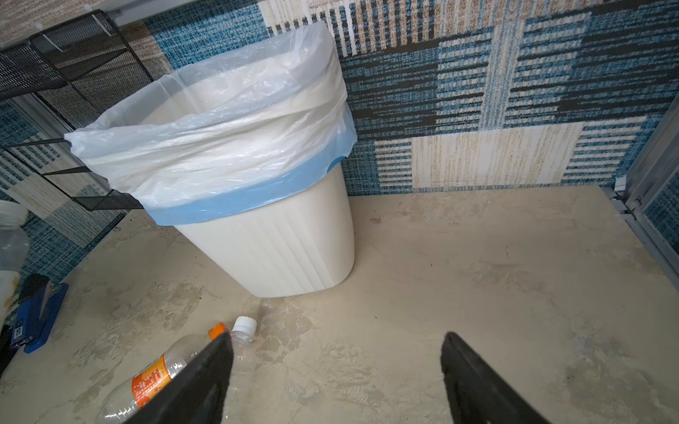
- Not the pixel distance, the real one: how far is the spot at (617,323) from the spot at (511,31)? No need to be exact.
- About 359 mm
- For the spot at (617,323) and the spot at (611,154), whose distance to the camera is larger?
- The spot at (611,154)
- Distance from the spot at (246,126) to the spot at (354,362)? No need to be exact.
- About 294 mm
- what depth is the spot at (462,60) at
No need to be exact.
- About 358 mm
- Say whether the spot at (246,126) sits closer to the lens than the spot at (354,362) does.
- Yes
